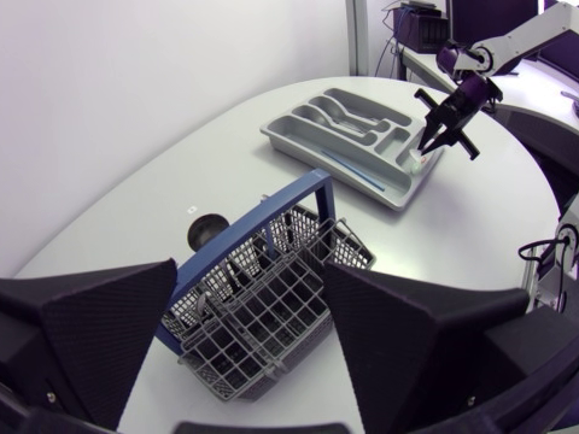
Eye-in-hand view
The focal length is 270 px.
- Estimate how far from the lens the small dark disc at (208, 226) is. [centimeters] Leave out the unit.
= 23.4
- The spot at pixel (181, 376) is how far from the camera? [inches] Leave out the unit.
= 12.6
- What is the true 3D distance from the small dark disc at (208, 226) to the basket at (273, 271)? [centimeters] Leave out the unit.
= 8.9
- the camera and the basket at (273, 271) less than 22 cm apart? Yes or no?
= no
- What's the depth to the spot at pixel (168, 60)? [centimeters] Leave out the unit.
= 57.8
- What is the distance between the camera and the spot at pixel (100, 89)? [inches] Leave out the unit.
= 18.9
